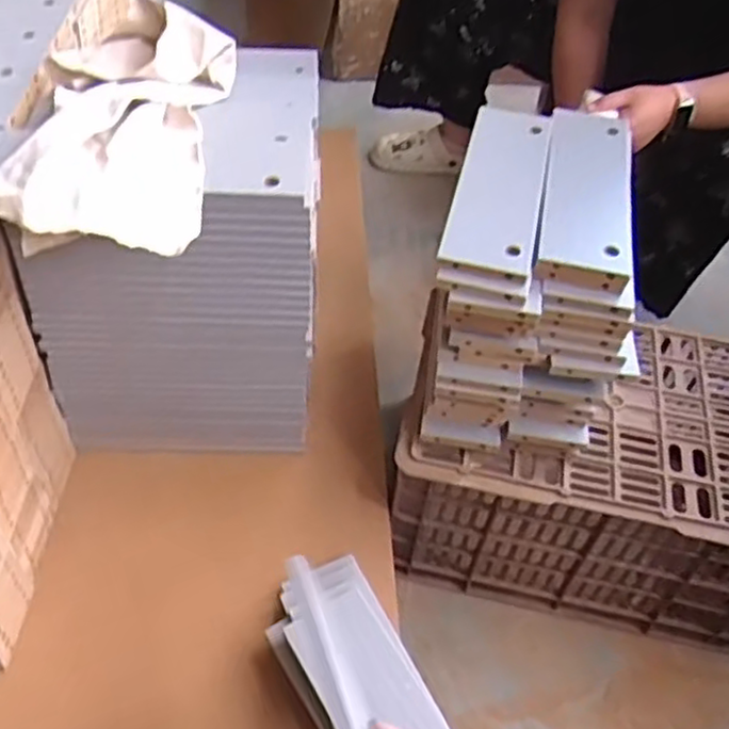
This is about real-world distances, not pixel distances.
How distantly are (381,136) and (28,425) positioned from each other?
37.02 inches

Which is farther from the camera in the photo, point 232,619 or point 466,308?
point 232,619

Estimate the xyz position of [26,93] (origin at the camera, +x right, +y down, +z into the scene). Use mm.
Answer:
(-318, -255, 701)

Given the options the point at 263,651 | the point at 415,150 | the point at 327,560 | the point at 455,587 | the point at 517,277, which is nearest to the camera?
the point at 517,277

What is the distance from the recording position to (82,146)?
2.090 ft

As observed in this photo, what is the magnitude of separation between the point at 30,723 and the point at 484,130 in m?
0.719

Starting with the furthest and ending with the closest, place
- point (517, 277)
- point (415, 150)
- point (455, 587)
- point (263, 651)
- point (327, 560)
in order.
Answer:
point (415, 150) > point (455, 587) > point (327, 560) > point (263, 651) > point (517, 277)

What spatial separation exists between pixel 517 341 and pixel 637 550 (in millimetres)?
302

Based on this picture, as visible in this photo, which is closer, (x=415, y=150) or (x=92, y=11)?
(x=92, y=11)

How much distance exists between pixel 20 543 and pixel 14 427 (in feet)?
0.397

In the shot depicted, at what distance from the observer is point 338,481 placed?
35.17 inches

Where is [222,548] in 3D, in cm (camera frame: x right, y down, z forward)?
(-15.3, 19.8, 81.8)

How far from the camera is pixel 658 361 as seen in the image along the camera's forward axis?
2.954 ft

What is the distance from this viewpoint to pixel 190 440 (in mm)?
881

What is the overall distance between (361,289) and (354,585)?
0.444 meters

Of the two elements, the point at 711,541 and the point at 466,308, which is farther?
the point at 711,541

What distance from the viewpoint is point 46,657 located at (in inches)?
28.25

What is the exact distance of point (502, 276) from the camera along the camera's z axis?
670 millimetres

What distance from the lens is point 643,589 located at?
89.1cm

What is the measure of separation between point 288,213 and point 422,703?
1.457 ft

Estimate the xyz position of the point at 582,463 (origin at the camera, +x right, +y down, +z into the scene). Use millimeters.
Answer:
(229, 104, 805)

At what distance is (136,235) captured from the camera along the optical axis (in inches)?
23.54

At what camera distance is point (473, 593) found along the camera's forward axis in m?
0.941
